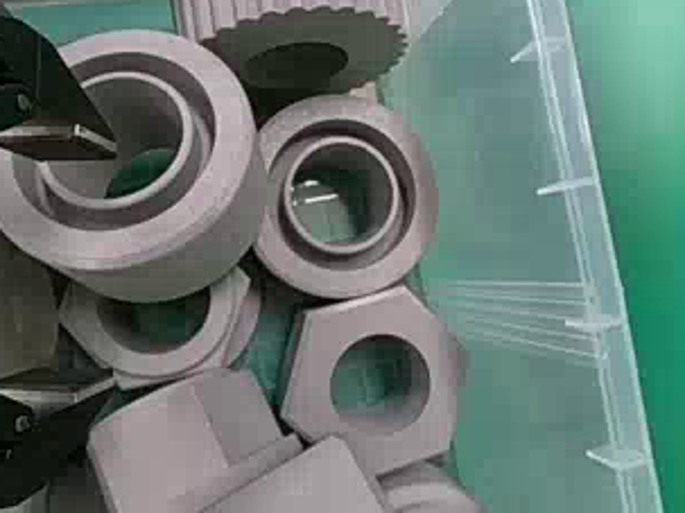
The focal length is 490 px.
Operator: How far is the spot at (455, 227) from me, looking through this camera?
A: 24 cm
B: 38 cm
Robot: A: 24 cm
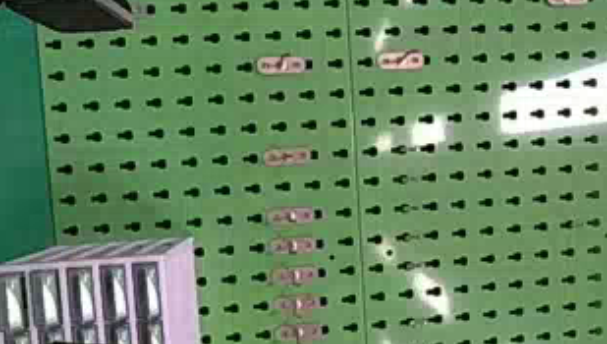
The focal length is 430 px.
Operator: How far is the spot at (499, 313) from me, looking through this camera?
A: 35 cm
B: 72 cm
C: 51 cm
D: 25 cm
Robot: B: 72 cm
